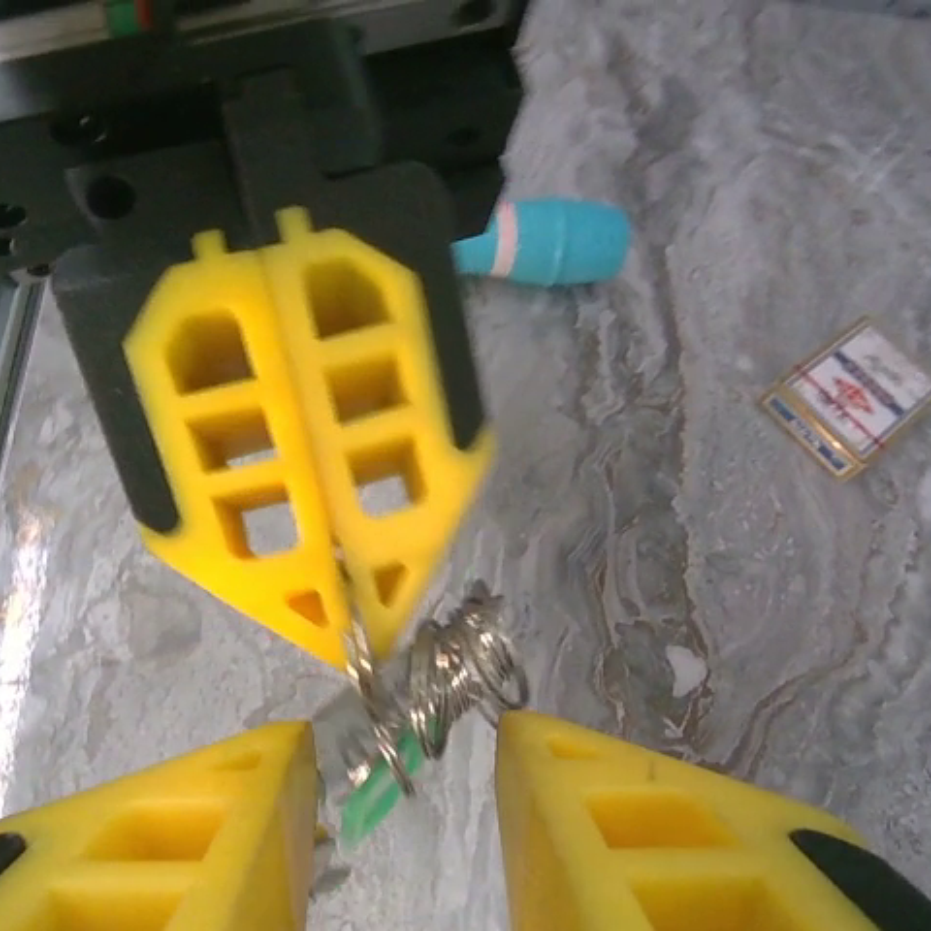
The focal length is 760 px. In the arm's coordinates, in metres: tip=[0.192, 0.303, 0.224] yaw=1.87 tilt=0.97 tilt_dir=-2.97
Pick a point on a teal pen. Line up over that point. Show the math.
Teal pen: pixel (553, 245)
Spot straight below the gripper: (303, 848)
Offset right in the picture ≈ 0.108 m
Offset up in the picture ≈ 0.268 m
Picture right, in the arm's axes = (cos(yaw), sin(yaw)) = (cos(1.87), sin(1.87)) = (-0.295, 0.956)
Picture up, in the arm's axes = (-sin(yaw), cos(yaw)) = (-0.956, -0.295)
Move = offset right × picture right + offset up × picture up = 0.108 × (-0.295, 0.956) + 0.268 × (-0.956, -0.295) = (-0.288, 0.024) m
Goal = tip + move = (0.192, 0.303) + (-0.288, 0.024) = (-0.096, 0.327) m
Length of the move = √((-0.288)² + 0.024²) = 0.289 m
Lined up before the move (within 0.02 m)? 0.289 ≥ 0.02, so no
